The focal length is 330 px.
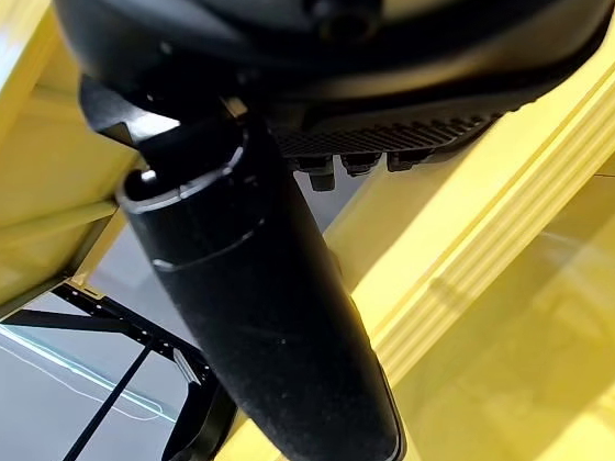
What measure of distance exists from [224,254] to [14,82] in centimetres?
29.4

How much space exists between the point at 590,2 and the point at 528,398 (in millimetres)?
626

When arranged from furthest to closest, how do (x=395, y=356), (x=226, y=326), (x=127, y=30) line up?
(x=395, y=356)
(x=226, y=326)
(x=127, y=30)

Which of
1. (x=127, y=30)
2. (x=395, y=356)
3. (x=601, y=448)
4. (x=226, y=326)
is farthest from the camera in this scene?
(x=601, y=448)

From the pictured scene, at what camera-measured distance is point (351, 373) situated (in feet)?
0.238

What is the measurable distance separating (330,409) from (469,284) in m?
0.249

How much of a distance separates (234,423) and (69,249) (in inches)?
17.97

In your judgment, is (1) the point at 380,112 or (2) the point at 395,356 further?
(2) the point at 395,356

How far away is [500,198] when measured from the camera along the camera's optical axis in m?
0.279

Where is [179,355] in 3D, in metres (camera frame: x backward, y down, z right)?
(-0.782, 0.293, -0.299)

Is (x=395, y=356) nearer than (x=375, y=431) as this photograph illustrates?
No

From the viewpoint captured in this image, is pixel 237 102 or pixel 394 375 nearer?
pixel 237 102

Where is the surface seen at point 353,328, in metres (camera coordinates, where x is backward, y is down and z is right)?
(-0.073, 0.022, 0.010)

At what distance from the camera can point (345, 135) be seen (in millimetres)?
74

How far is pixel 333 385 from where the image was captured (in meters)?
0.072

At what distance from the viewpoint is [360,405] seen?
0.075m

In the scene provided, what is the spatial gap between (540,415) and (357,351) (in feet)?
1.897

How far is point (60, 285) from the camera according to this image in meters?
0.690

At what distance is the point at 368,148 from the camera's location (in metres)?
0.082

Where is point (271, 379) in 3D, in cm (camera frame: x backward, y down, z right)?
(-7.1, 3.2, -0.8)

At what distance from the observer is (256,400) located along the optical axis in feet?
0.240

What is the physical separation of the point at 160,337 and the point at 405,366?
2.186ft

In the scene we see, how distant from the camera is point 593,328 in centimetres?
48.6
